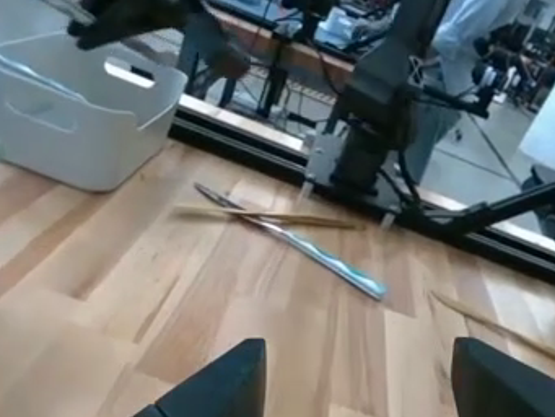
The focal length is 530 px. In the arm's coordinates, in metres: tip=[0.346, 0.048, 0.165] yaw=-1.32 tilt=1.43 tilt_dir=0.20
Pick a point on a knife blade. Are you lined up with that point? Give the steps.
Knife blade: pixel (353, 276)
Where the gripper would land if it went straight down: below the image
Error right in the image ≈ 0.079 m
Error up in the image ≈ 0.356 m
Image right, in the arm's axes = (cos(yaw), sin(yaw)) = (cos(-1.32), sin(-1.32)) = (0.248, -0.969)
Image up, in the arm's axes = (-sin(yaw), cos(yaw)) = (0.969, 0.248)
Move = error right * image right + error up * image up = 0.079 * (0.248, -0.969) + 0.356 * (0.969, 0.248) = (0.365, 0.012) m
Goal = tip + move = (0.346, 0.048) + (0.365, 0.012) = (0.711, 0.060) m
Distance to move = sqrt(0.365^2 + 0.012^2) = 0.365 m
Lined up (within 0.02 m)? 0.365 >= 0.02, so no
